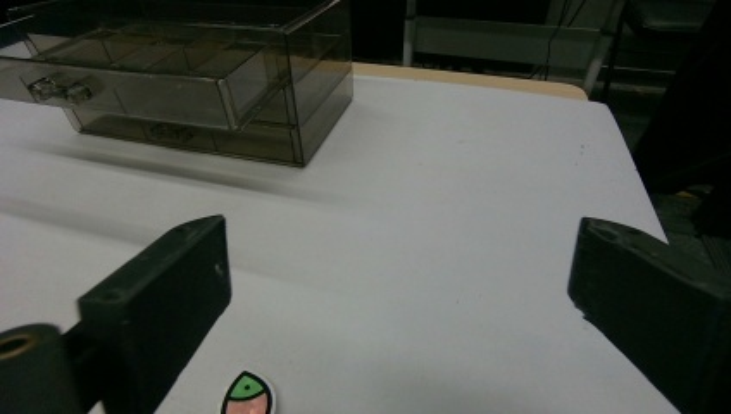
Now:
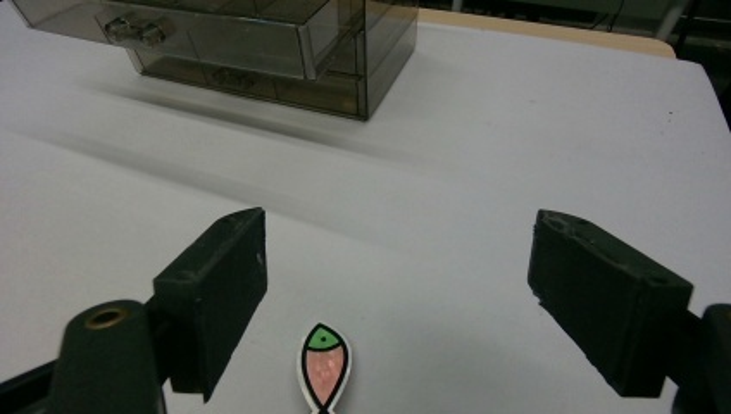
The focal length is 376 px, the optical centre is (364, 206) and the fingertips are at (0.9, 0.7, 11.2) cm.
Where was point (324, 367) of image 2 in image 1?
out of view
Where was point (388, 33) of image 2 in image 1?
[320, 85]
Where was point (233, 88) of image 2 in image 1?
[172, 142]
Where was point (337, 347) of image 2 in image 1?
[260, 395]
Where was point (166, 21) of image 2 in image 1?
[93, 80]
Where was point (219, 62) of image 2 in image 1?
[150, 117]
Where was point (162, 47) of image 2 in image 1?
[89, 104]
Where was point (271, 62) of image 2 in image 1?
[197, 115]
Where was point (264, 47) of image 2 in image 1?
[188, 101]
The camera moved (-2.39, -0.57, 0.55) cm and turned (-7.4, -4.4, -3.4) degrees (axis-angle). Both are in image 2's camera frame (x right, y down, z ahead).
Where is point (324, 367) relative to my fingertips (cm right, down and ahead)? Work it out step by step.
In image 1: out of view, so can't triangulate
Depth by eye: about 16.3 cm
Right of the camera = (x - centre x) * depth / focal length = (324 - 364) * 16.3 / 376 = -1.7 cm
Down from the camera = (y - centre y) * depth / focal length = (367 - 206) * 16.3 / 376 = 7.0 cm
Offset = (right, down, depth) - fingertips = (-1.7, 7.0, 16.3) - (0.9, 0.7, 11.2) = (-2.6, 6.3, 5.1) cm
Is that point where the fingertips would close? no
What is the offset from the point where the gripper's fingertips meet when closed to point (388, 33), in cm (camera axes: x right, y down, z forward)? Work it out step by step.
In image 1: (320, 85)
Lens distortion: small
With the camera's turn undone = (320, 85) rotated by (7.4, 4.4, 3.4) degrees = (357, 28)
Disparity in x = 357 - 388 = -31 px
Pixels from centre = 357 - 364 = -7 px
Depth = (focal length * move right - pixels from centre * move ahead) / disparity = (376 * (-2.39) - (-7) * 0.55) / (-31) = (-898.64 - (-3.85)) / (-31) = -894.79 / (-31) = 28.9 cm
Right of the camera = (x - centre x) * depth / focal length = (388 - 364) * 28.9 / 376 = 1.8 cm
Down from the camera = (y - centre y) * depth / focal length = (33 - 206) * 28.9 / 376 = -13.3 cm
Offset = (right, down, depth) - fingertips = (1.8, -13.3, 28.9) - (0.9, 0.7, 11.2) = (0.9, -14.0, 17.7) cm
Is that point where the fingertips would close? no
